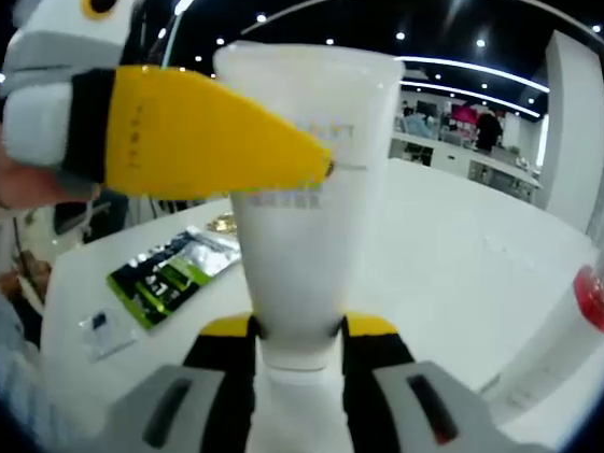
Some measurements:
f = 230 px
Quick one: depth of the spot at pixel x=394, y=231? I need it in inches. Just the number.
13.3
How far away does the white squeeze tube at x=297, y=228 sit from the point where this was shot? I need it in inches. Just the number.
2.6
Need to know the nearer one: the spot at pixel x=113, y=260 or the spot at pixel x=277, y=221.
spot at pixel x=277, y=221
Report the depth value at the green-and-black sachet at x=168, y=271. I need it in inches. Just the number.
8.9
